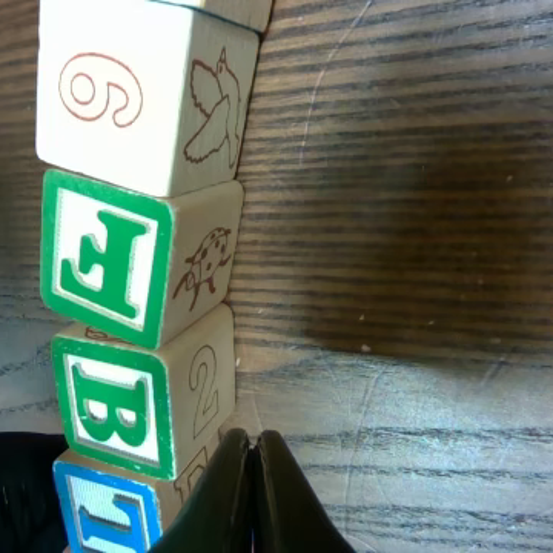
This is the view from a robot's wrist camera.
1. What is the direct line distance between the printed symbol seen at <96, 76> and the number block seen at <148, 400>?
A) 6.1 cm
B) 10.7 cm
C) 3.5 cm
A)
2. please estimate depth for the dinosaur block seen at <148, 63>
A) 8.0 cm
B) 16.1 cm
A)
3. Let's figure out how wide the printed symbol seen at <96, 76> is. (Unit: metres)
0.011 m
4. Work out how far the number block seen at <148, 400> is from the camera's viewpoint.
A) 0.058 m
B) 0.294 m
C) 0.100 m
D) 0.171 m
C)
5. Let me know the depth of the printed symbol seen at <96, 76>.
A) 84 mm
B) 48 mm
A)
